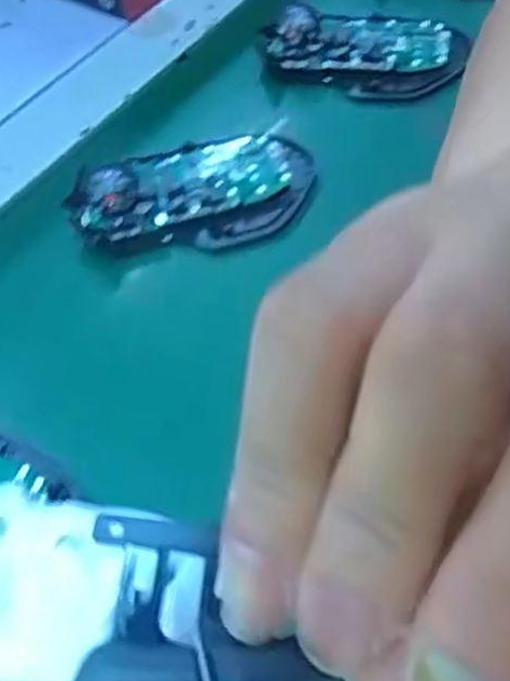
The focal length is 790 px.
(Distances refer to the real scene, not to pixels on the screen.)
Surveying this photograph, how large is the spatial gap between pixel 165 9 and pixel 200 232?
8.28 inches

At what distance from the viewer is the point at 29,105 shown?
0.461m

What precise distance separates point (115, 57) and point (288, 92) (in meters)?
0.115

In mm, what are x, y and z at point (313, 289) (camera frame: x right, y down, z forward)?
(8, -7, 108)

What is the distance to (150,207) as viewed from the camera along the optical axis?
1.188 feet

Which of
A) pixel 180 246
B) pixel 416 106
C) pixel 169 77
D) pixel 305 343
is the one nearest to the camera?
pixel 305 343

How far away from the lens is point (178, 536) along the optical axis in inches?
5.05

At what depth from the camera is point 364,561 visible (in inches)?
4.14

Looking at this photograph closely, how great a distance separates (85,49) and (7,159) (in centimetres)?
10.8

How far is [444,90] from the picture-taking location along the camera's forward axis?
1.338 feet

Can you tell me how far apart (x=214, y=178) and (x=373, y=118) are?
0.319 feet

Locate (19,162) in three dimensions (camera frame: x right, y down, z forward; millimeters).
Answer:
(-125, -95, 417)

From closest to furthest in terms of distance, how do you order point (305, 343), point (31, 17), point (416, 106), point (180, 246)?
point (305, 343) < point (180, 246) < point (416, 106) < point (31, 17)

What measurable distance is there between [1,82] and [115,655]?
1.436ft

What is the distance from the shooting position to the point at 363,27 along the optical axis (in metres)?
0.435

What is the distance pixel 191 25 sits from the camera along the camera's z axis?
18.62 inches

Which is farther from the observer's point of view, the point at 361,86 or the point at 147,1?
the point at 147,1

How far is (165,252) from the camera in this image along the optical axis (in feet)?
1.207

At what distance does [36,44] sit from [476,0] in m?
0.275

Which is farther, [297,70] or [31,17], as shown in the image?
[31,17]

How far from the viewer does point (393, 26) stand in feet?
1.440

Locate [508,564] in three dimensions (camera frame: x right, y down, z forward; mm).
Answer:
(31, 27, 98)
